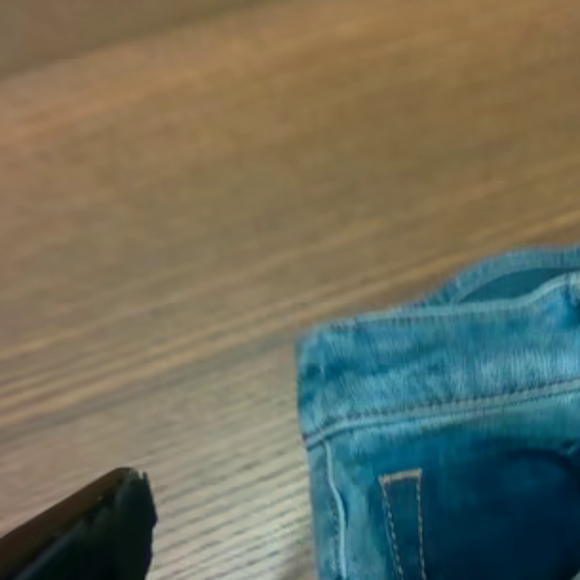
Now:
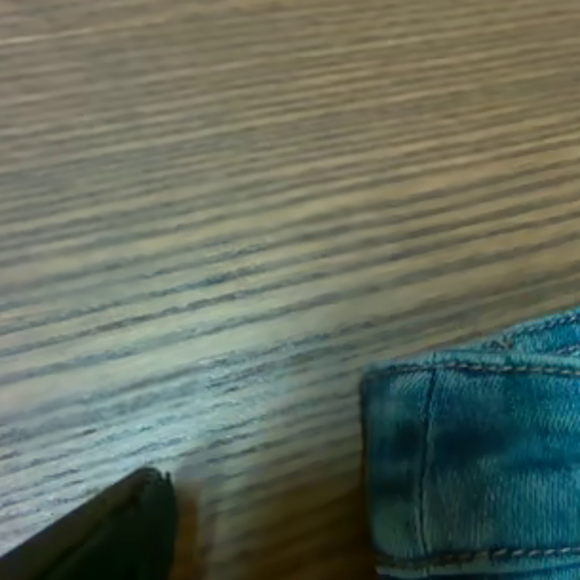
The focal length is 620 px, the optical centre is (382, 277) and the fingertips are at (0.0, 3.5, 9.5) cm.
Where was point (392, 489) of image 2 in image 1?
[306, 399]
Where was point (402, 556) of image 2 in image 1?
[311, 431]
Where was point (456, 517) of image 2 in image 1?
[332, 403]
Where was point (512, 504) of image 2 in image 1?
[359, 392]
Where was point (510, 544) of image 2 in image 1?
[358, 412]
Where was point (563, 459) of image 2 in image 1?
[385, 366]
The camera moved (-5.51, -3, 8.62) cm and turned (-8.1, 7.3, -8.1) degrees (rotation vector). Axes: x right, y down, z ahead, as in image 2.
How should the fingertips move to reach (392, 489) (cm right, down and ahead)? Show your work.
In image 1: (306, 399)
Lens distortion: small
With the camera's turn undone = (306, 399) rotated by (8.1, -7.3, 8.1) degrees = (216, 294)
Shift in y = 294 − 489 = -195 px
Pixels from centre = 294 − 277 = 17 px
Depth = (focal length × move down − pixels from centre × move ahead) ÷ shift = (620 × (-3) − 17 × 8.62) ÷ (-195) = (-1860 − 146.54) ÷ (-195) = -2006.54 ÷ (-195) = 10.3 cm
Right of the camera = (x − centre x) × depth ÷ focal length = (392 − 382) × 10.3 ÷ 620 = 0.2 cm
Down from the camera = (y − centre y) × depth ÷ focal length = (489 − 277) × 10.3 ÷ 620 = 3.5 cm
Offset = (right, down, depth) − fingertips = (0.2, 3.5, 10.3) − (0.0, 3.5, 9.5) = (0.2, 0.0, 0.8) cm
Would closing now pinch that exact spot? maybe
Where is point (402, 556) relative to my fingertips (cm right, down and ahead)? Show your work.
In image 1: (311, 431)
Lens distortion: small
With the camera's turn undone = (311, 431) rotated by (8.1, -7.3, 8.1) degrees = (217, 326)
Shift in y = 326 − 556 = -230 px
Pixels from centre = 326 − 277 = 49 px
Depth = (focal length × move down − pixels from centre × move ahead) ÷ shift = (620 × (-3) − 49 × 8.62) ÷ (-230) = (-1860 − 422.38) ÷ (-230) = -2282.38 ÷ (-230) = 9.9 cm
Right of the camera = (x − centre x) × depth ÷ focal length = (402 − 382) × 9.9 ÷ 620 = 0.3 cm
Down from the camera = (y − centre y) × depth ÷ focal length = (556 − 277) × 9.9 ÷ 620 = 4.5 cm
Offset = (right, down, depth) − fingertips = (0.3, 4.5, 9.9) − (0.0, 3.5, 9.5) = (0.3, 1.0, 0.4) cm
Would closing now pinch that exact spot? maybe
